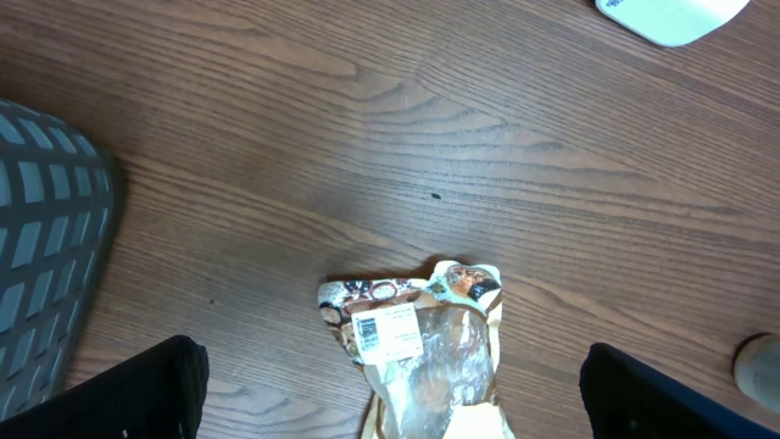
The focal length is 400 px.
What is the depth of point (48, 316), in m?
0.239
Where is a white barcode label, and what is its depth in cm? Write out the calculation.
Pixel: (385, 327)
Edges: (358, 340), (419, 328)
Span in pixels = sqrt((419 - 358)**2 + (340 - 328)**2) = 62 px
Actual span ~ 4.8 cm
Distance = focal length * actual span / span in pixels = 400 * 4.8 / 62 = 31.0 cm
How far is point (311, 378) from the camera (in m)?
0.344
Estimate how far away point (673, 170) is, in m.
0.356
